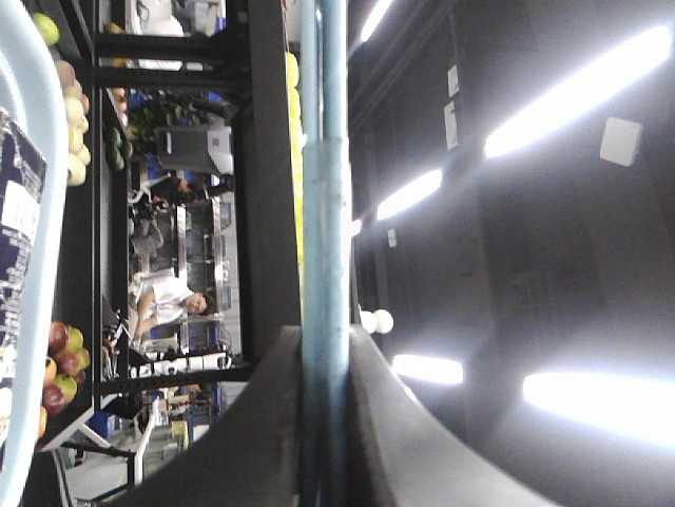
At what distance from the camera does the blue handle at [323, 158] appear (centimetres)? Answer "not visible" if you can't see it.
9.6 centimeters

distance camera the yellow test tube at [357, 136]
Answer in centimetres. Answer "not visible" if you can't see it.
not visible

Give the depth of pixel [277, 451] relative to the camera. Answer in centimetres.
6.8 centimeters

